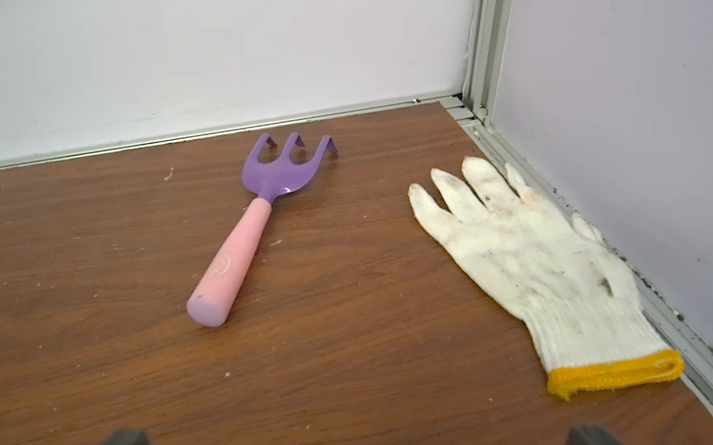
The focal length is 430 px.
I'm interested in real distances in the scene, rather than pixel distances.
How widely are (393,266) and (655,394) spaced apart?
6.68 inches

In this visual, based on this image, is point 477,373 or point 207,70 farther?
point 207,70

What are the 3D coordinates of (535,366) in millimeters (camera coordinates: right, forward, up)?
(107, 268, -80)

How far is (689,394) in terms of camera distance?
256 mm

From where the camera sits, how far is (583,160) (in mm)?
420

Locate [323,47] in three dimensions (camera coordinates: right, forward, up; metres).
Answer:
(-0.039, 0.492, 0.193)

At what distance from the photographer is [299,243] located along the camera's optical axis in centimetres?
34.8

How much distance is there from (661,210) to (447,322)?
0.201 metres

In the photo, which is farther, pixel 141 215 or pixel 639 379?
pixel 141 215

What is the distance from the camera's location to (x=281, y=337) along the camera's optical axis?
0.283 meters

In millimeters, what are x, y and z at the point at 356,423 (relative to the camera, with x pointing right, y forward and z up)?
(0, 242, -102)

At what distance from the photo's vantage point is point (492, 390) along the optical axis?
0.257m

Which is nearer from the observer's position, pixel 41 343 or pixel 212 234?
pixel 41 343

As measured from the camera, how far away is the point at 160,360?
270 mm

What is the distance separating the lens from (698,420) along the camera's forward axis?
24.5cm

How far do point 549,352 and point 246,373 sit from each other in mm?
183

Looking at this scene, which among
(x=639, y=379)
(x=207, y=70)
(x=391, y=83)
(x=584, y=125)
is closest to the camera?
(x=639, y=379)

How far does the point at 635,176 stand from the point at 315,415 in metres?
0.314

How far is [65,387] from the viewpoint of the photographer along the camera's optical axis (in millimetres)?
256

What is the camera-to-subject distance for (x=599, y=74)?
383 mm

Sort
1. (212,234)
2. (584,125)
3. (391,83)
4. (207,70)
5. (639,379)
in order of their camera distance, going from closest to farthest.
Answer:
(639,379)
(212,234)
(584,125)
(207,70)
(391,83)

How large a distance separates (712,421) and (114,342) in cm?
35.3

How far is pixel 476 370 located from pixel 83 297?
0.908 ft
